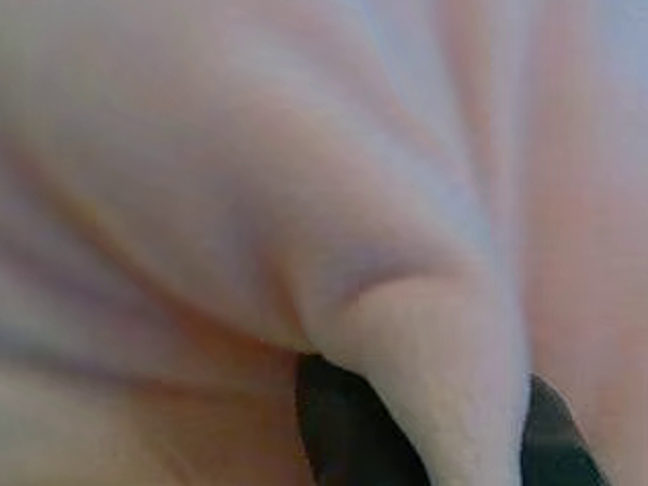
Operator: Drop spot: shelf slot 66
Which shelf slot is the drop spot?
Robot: Slot 66
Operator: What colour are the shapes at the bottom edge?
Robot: Black or very dark
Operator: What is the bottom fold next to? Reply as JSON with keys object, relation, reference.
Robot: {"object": "pale fold", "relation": "next to", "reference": "dark shapes"}
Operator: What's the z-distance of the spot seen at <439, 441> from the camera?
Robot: ~64 mm
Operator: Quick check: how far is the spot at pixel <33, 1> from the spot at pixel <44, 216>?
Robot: ~21 mm
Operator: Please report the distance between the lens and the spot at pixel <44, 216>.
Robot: ~91 mm
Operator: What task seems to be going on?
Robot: Handling soft fabric
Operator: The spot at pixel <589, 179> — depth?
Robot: ~108 mm
